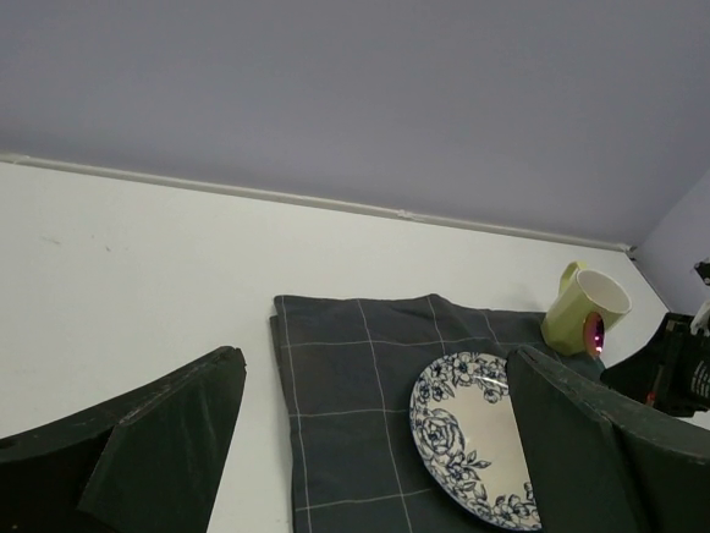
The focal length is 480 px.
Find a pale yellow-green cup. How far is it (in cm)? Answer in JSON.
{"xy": [590, 294], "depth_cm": 65.2}
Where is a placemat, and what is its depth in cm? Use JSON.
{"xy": [375, 522], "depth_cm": 43.0}
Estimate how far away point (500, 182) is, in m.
0.82
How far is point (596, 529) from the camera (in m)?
0.09
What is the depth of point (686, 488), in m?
0.06
